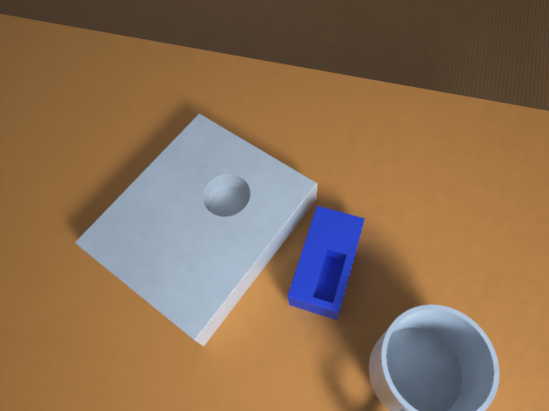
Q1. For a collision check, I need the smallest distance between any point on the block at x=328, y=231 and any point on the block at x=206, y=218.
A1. 13 mm

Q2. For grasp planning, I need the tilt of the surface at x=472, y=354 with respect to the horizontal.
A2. 90°

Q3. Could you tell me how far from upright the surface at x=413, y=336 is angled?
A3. 90°

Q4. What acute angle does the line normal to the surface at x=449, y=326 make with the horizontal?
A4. 0°

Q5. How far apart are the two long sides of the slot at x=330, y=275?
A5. 18 mm

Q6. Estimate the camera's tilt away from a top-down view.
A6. 26°

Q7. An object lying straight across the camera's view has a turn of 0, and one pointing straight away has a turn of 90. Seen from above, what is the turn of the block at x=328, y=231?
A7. 71°

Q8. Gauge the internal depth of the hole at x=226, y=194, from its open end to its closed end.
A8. 27 mm

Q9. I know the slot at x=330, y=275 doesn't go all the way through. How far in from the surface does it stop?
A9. 18 mm

